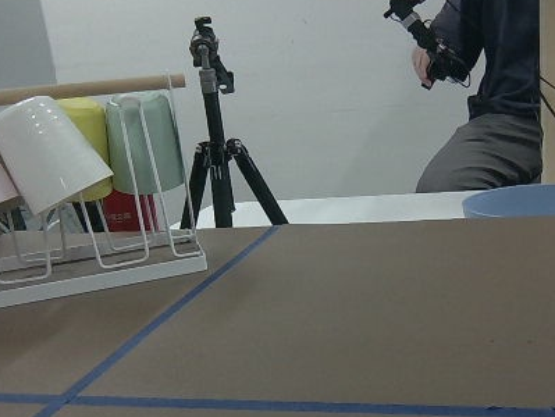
Along the camera's viewing axis, pixel 331,81 is 257.7 cm out.
Of pixel 244,291 and pixel 121,396, the one farther from the camera is pixel 244,291.
Straight-line distance, pixel 244,291 to pixel 121,396: 17.2 cm.
Between pixel 511,200 and pixel 227,370, the one that lies farther from the camera is pixel 511,200.
In terms of distance to the camera, between pixel 284,46 and pixel 88,387 the larger belongs to pixel 284,46.
Measured in 3D, the distance from pixel 88,387 to pixel 331,81 is 229.9 cm.
Taking depth into account, pixel 227,370 and pixel 511,200 are 55.9 cm apart.
